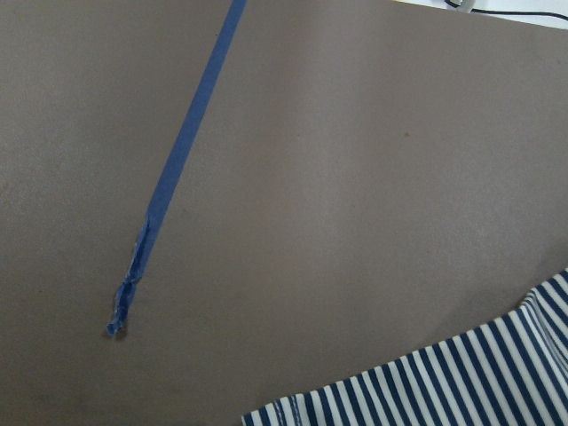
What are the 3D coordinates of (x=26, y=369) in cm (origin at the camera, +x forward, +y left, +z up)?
(17.4, 11.0, -6.6)

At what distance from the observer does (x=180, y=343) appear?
0.18 meters

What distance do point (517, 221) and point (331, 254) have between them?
0.327ft

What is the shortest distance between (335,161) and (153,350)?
13.1 centimetres

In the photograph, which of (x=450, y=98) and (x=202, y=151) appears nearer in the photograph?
(x=202, y=151)

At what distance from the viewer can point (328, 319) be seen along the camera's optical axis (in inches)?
7.39

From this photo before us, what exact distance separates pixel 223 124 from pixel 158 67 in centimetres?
6.1

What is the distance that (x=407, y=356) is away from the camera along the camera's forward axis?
18.0cm

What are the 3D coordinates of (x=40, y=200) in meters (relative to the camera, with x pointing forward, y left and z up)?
(0.212, 0.126, 0.008)

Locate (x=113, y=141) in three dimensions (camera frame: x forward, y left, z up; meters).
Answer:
(0.230, 0.095, 0.041)

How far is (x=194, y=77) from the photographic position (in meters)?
0.25

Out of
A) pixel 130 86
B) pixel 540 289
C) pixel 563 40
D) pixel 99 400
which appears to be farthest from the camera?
pixel 563 40

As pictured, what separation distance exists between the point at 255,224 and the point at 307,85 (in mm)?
99

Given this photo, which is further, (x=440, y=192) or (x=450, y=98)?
(x=450, y=98)

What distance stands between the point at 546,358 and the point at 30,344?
21.9 cm

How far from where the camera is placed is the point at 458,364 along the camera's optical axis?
0.18 metres

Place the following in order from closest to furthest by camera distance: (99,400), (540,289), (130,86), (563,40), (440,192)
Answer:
(99,400)
(540,289)
(440,192)
(130,86)
(563,40)

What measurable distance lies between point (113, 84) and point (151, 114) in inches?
1.36

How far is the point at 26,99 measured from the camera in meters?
0.24

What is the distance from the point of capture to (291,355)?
18.0 cm

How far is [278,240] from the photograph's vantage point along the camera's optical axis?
0.20m

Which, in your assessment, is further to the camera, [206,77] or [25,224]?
[206,77]

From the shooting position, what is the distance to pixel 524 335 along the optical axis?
0.17 metres
